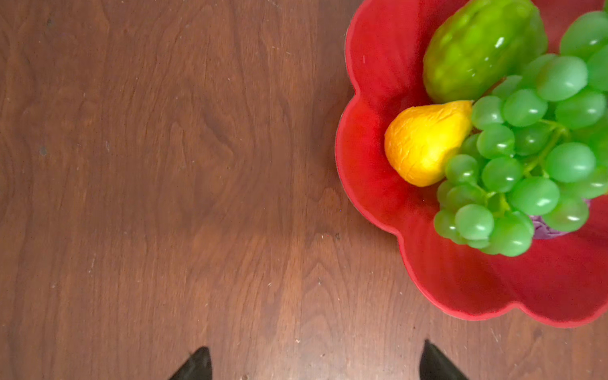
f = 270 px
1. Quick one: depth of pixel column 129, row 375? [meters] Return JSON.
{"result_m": 0.186}
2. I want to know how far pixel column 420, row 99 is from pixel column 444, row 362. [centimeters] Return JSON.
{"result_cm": 19.5}
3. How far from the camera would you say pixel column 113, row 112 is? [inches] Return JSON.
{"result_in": 8.2}
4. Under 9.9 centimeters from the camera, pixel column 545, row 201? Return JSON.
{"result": false}
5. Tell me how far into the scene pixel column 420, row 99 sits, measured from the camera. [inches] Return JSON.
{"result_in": 8.7}
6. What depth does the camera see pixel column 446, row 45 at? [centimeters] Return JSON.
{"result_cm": 17.7}
